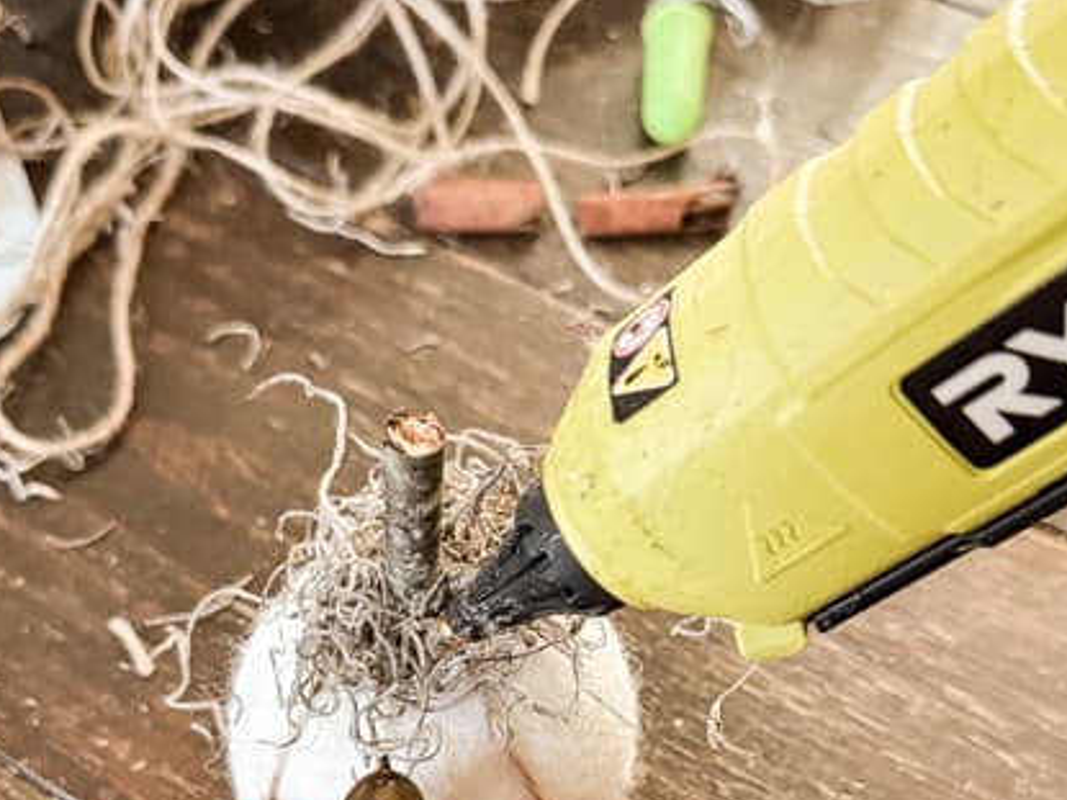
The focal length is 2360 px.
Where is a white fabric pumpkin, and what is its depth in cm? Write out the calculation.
Position in the image: (474, 767)
Edges: (227, 731), (628, 778)
Span in the image = sqrt((628 - 227)^2 + (778 - 731)^2) = 404 px
Real span ≈ 7.1 cm
Depth = focal length * real span / span in the image = 2360 * 7.1 / 404 = 41.5 cm
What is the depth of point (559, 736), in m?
0.41
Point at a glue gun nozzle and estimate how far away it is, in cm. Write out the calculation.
Position in the image: (525, 577)
Edges: (448, 621), (572, 554)
Span in the image = sqrt((572 - 448)^2 + (621 - 554)^2) = 141 px
Real span ≈ 2.2 cm
Depth = focal length * real span / span in the image = 2360 * 2.2 / 141 = 36.8 cm
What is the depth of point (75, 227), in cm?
54.2
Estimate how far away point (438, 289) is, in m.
0.54
